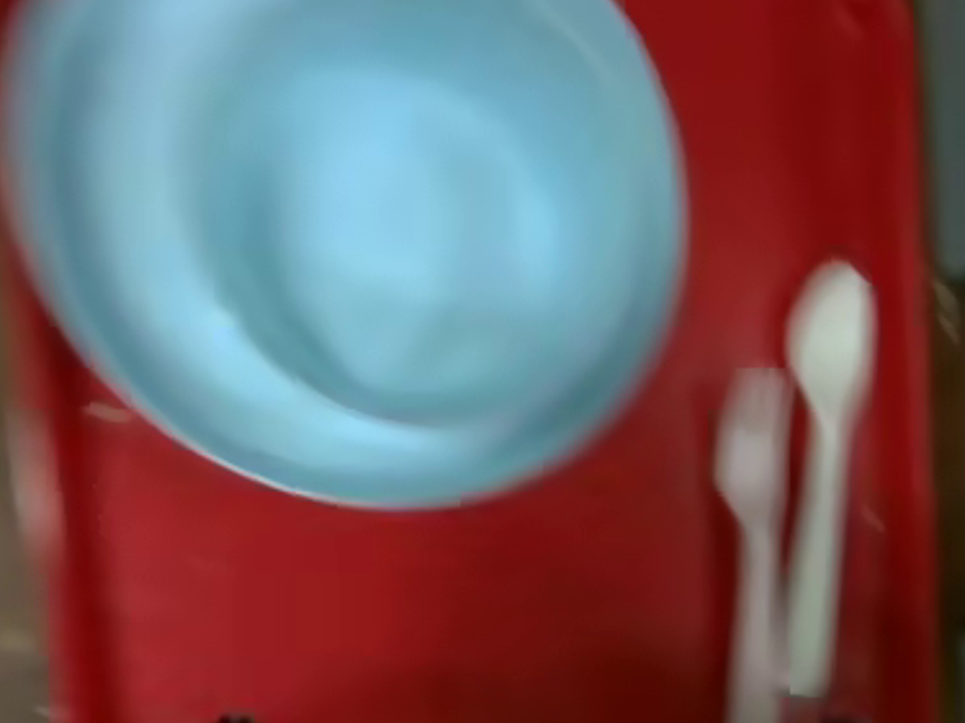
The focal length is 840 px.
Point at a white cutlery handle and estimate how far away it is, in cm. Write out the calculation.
Position in the image: (814, 577)
Opposite edges: (807, 696), (825, 424)
Size in the image = √((825 − 807)² + (696 − 424)²) = 273 px
Physical size ≈ 10.2 cm
Depth = focal length × physical size ÷ size in the image = 840 × 10.2 ÷ 273 = 31.4 cm
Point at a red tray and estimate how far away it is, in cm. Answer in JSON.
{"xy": [467, 654], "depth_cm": 27.0}
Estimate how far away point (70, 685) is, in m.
0.220
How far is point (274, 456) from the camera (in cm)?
23.4
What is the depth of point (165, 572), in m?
0.236
